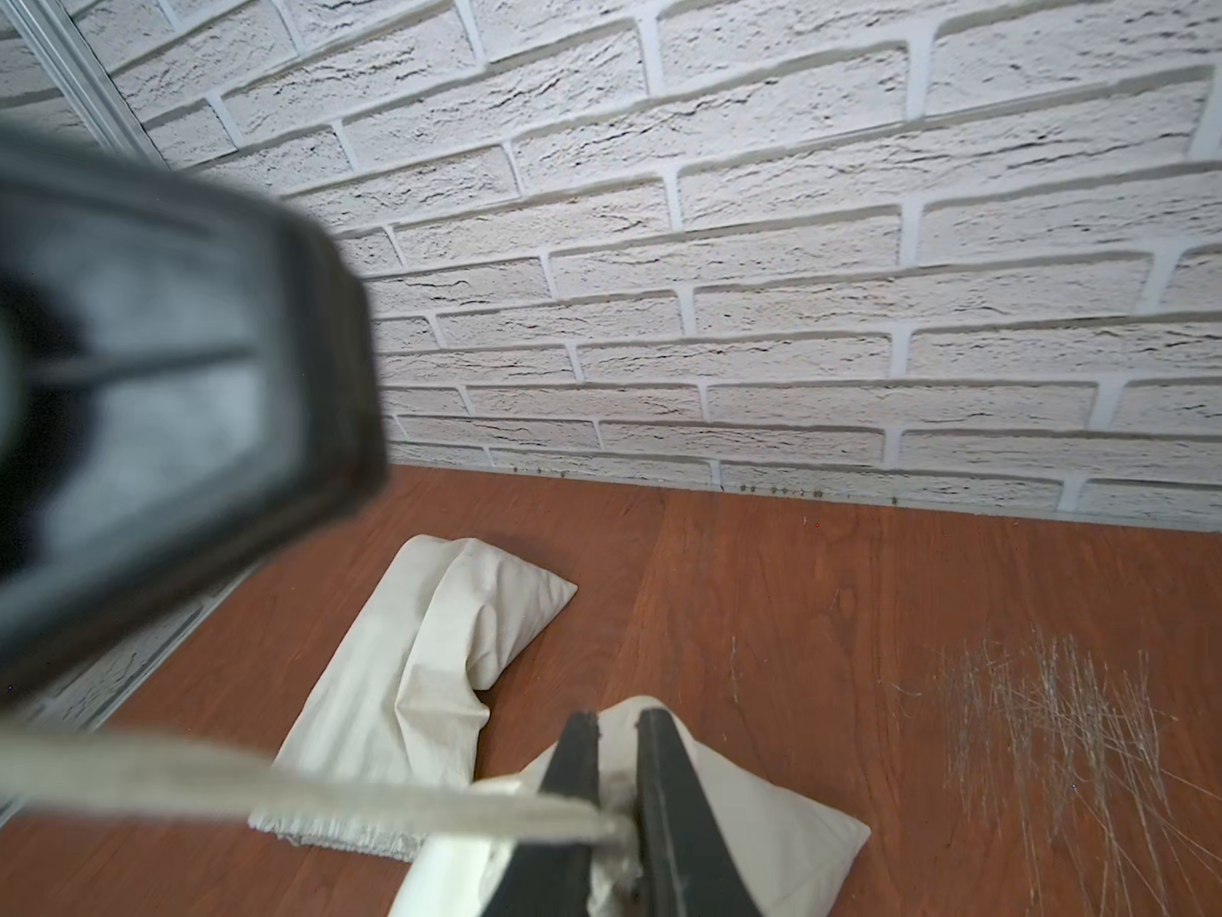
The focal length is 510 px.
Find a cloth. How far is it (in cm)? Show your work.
Location: (391, 720)
Opposite edges: (347, 633), (488, 710)
Size in the image = sqrt((488 - 347)**2 + (710 - 633)**2) = 161 px
True size ~ 13.6 cm
Distance = focal length * true size / size in the image = 510 * 13.6 / 161 = 43.1 cm
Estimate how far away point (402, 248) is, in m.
0.553
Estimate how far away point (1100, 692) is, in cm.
34.1
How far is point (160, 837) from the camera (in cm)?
43.1
